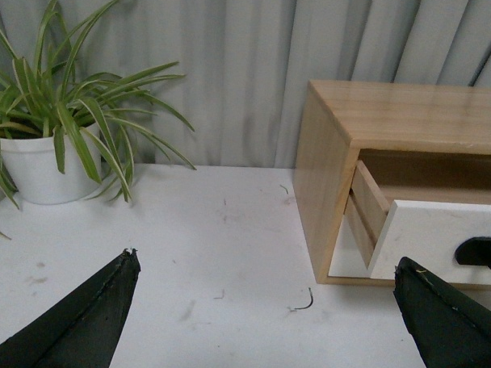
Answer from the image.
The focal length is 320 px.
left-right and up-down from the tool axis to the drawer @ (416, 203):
right 13 cm, down 6 cm
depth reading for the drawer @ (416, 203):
24 cm
